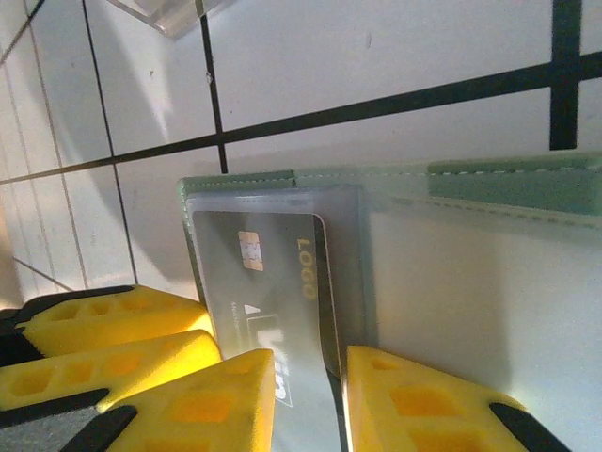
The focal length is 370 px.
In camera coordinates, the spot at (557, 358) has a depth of 2.7 in.
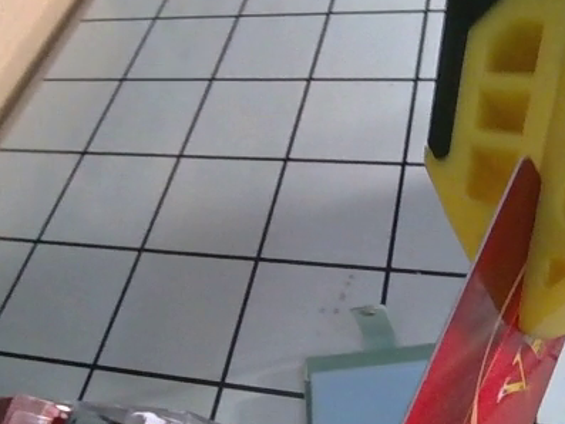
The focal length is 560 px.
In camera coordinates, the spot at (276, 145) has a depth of 19.7 in.
